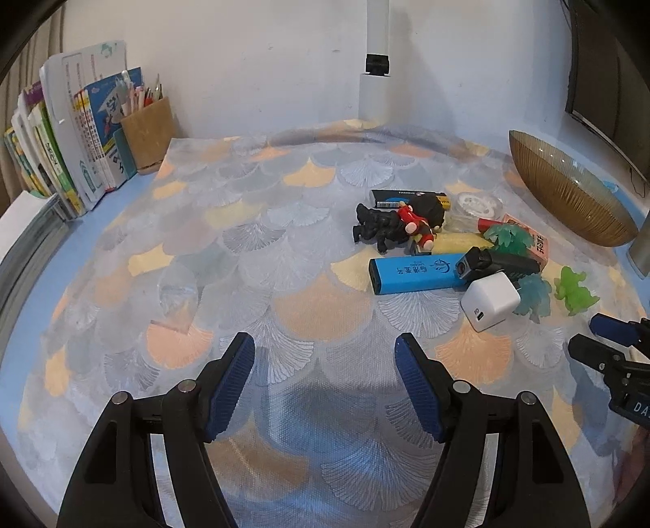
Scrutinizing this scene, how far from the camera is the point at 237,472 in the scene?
3.39 inches

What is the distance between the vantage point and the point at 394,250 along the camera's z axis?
185 millimetres

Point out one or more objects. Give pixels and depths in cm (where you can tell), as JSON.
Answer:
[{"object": "brown ribbed bowl", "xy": [569, 193]}, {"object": "blue lighter", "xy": [414, 274], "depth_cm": 15.3}, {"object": "red-and-black doll", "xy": [410, 221], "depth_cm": 16.9}, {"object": "brown pen holder", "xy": [148, 136], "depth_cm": 29.1}, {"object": "white charger cube", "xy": [490, 301], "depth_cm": 12.0}]

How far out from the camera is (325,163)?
265 millimetres

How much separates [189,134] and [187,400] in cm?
48.9

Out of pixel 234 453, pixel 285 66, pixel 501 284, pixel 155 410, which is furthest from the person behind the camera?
pixel 285 66

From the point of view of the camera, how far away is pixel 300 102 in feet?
1.127

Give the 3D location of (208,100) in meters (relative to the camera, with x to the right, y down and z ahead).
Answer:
(-0.202, -0.306, 0.334)

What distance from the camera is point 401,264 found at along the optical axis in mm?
159

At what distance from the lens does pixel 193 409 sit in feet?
0.209

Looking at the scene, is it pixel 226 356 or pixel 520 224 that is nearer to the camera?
pixel 226 356

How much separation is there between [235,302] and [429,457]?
0.479 feet

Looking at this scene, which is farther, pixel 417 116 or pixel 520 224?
pixel 417 116

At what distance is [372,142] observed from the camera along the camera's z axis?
0.950 ft

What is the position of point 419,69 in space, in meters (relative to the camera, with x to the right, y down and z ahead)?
(0.157, -0.326, 0.280)

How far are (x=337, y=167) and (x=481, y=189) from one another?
0.185 metres

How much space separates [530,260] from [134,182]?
0.535m

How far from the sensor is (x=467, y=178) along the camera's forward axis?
271 millimetres
